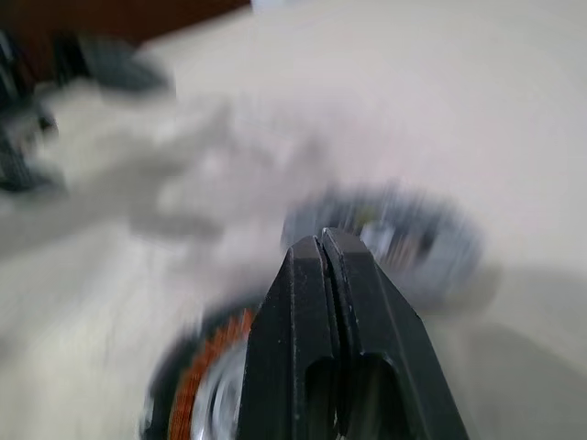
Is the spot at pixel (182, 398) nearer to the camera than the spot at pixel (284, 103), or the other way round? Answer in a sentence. Of the two, the spot at pixel (284, 103) and the spot at pixel (182, 398), the one nearest the camera is the spot at pixel (182, 398).
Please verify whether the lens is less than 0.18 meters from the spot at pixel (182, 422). Yes.
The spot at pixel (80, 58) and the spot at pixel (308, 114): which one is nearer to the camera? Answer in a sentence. In the comparison between the spot at pixel (80, 58) and the spot at pixel (308, 114), the closer to the camera is the spot at pixel (80, 58).
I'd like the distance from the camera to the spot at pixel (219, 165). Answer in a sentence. In camera coordinates, the spot at pixel (219, 165) has a depth of 0.281 meters.
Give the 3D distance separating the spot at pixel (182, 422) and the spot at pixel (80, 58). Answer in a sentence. Going straight from the spot at pixel (182, 422) to the spot at pixel (80, 58) covers 0.210 meters.
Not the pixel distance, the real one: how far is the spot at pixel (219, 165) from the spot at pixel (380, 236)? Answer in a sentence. The spot at pixel (380, 236) lies at a distance from the spot at pixel (219, 165) of about 0.151 meters.
